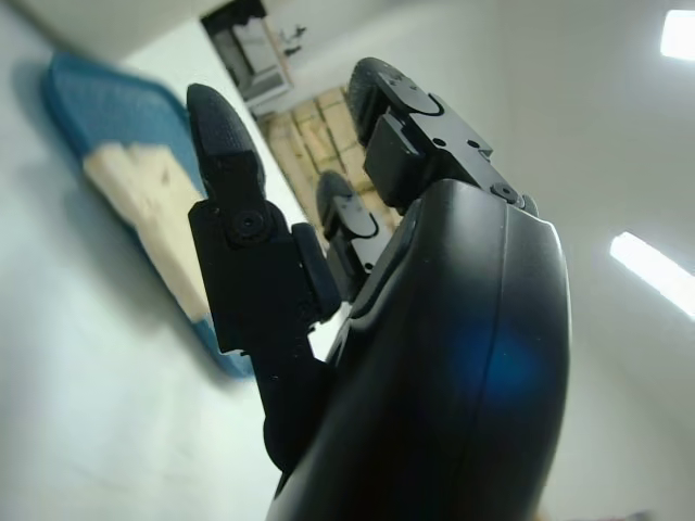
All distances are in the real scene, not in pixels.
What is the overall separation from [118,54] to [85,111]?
0.048 meters

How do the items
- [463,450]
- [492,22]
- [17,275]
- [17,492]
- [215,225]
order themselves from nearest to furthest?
1. [463,450]
2. [215,225]
3. [17,492]
4. [17,275]
5. [492,22]

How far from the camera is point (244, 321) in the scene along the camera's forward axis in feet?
0.240

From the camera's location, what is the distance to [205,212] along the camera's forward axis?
0.080m

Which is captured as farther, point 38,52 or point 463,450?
point 38,52

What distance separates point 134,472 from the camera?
0.151 meters

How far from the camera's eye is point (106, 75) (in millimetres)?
238

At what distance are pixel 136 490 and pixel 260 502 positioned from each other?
112mm

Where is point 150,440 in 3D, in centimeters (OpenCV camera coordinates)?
(-9.6, 9.6, 16.7)

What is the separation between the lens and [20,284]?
13.9cm

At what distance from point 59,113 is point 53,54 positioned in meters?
0.047

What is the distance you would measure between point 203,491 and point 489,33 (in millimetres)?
4081

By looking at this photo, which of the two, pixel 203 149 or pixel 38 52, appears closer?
pixel 203 149

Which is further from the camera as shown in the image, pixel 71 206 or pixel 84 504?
pixel 71 206

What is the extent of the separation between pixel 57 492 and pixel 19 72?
215 millimetres

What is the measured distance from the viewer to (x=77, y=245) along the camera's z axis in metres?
0.174

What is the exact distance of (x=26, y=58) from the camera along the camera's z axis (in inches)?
7.31

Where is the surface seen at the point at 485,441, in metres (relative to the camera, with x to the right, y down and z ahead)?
(0.024, 0.030, 0.052)

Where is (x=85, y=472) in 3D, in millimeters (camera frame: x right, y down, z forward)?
(-104, 90, 131)

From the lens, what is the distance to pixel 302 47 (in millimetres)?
3113

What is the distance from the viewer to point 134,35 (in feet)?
0.681

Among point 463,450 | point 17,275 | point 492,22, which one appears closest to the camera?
point 463,450

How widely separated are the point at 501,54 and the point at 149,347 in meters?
4.080
